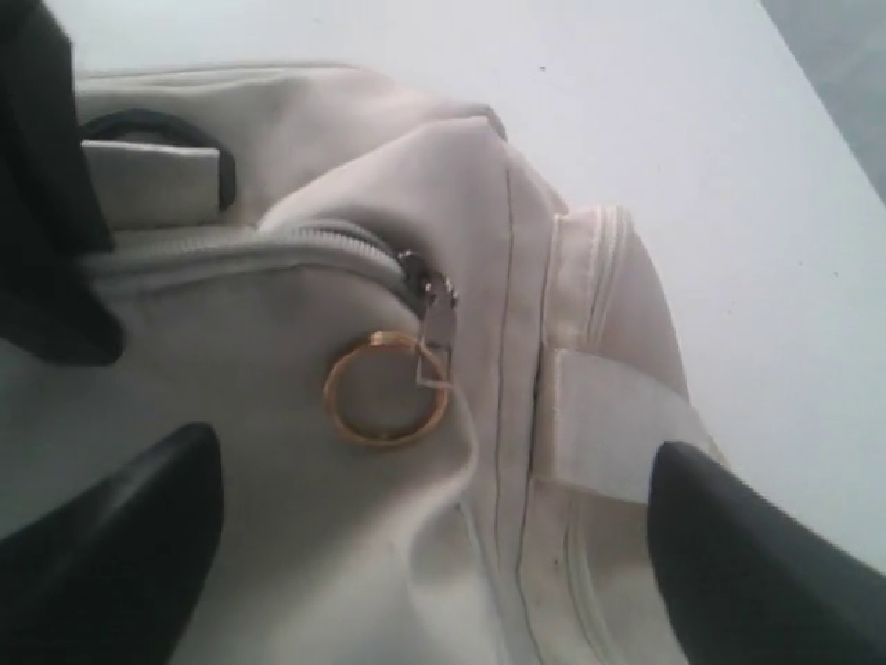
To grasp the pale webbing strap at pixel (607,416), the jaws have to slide right.
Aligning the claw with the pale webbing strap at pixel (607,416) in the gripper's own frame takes 49 mm right and 27 mm down.
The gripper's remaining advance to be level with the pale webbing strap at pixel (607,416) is 70 mm.
